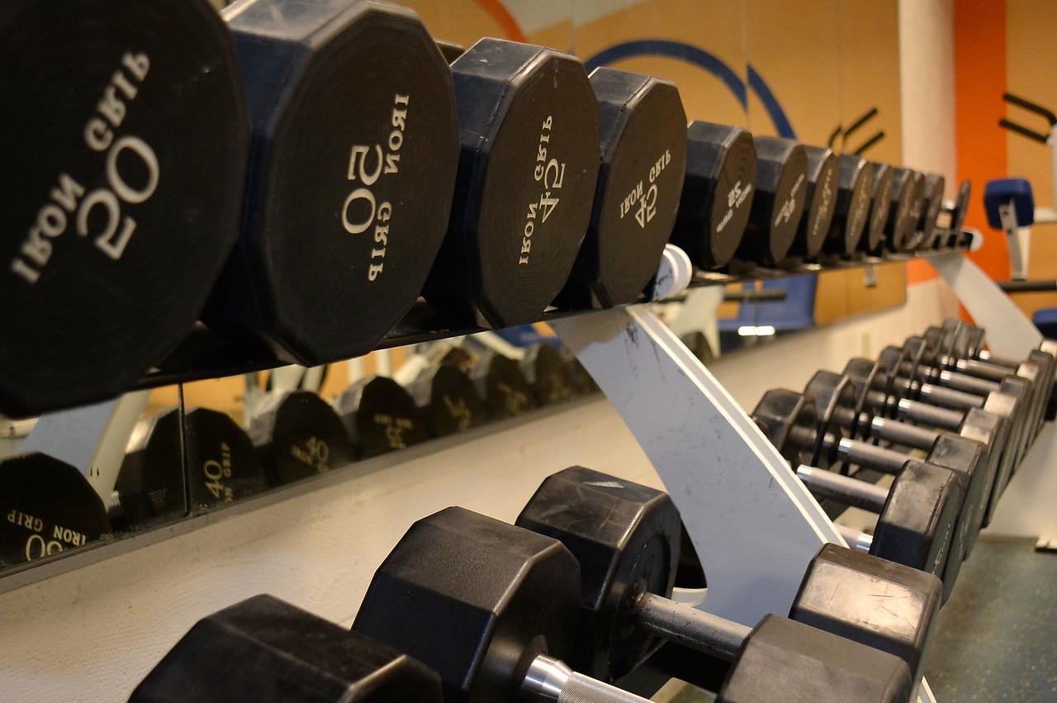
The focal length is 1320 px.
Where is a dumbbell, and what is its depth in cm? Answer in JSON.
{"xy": [535, 622], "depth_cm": 71.7}
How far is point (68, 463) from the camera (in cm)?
78.6
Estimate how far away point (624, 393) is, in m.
0.889
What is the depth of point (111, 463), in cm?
80.8
